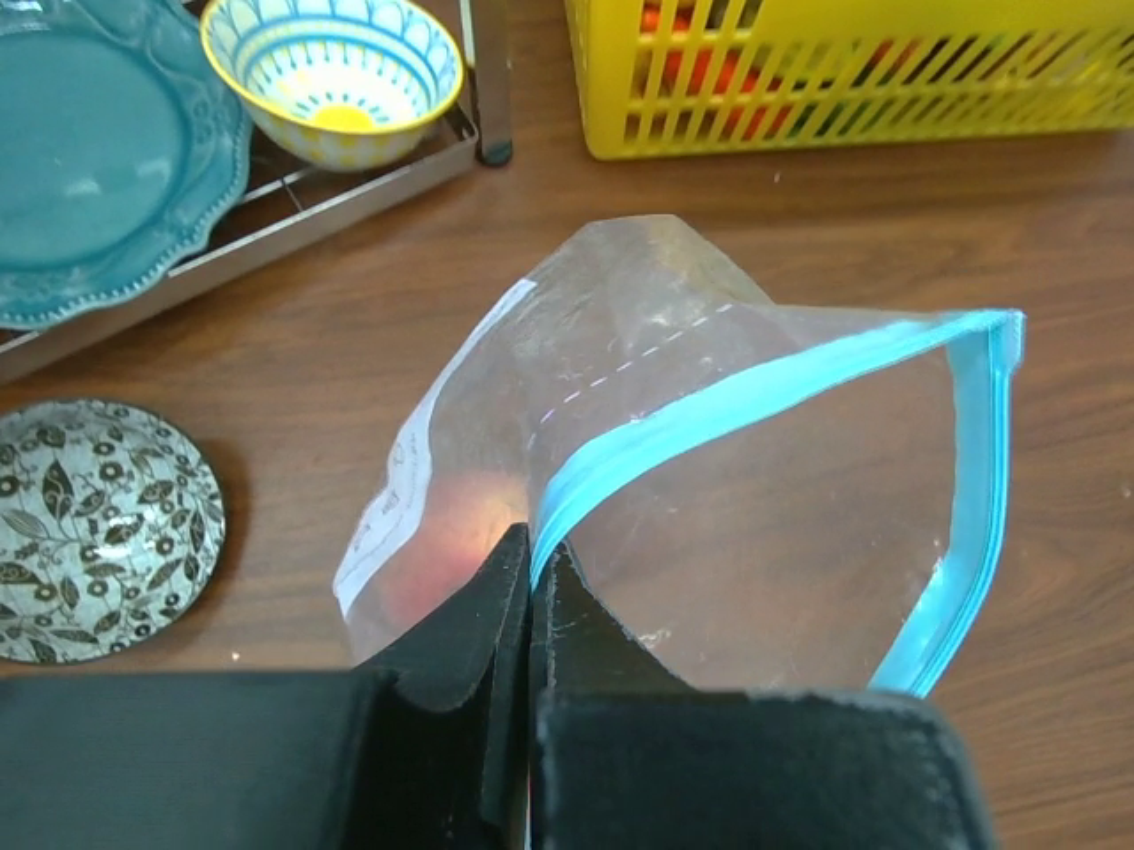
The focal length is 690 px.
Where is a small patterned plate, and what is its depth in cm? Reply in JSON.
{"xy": [112, 509], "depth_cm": 34.7}
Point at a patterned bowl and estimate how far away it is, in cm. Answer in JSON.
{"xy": [344, 80], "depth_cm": 38.1}
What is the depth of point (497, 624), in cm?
9.5
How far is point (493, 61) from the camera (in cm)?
34.7
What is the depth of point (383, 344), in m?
0.391
